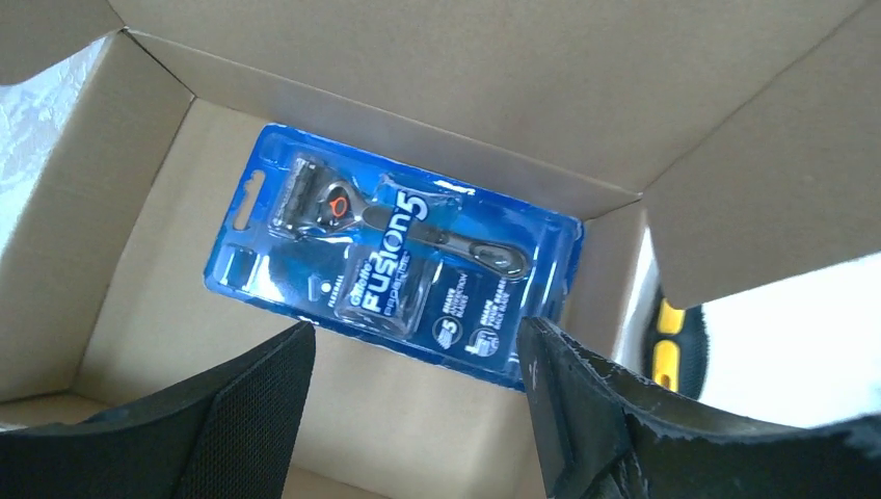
(1) Say the cardboard lid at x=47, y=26 is blown rightward. Does it drift toward the edge or the middle of the image?
Solution: the middle
(2) Which side of centre would the cardboard lid appear on in a copy of this photo wrongly mirrored left-to-right once, right or left?
Solution: right
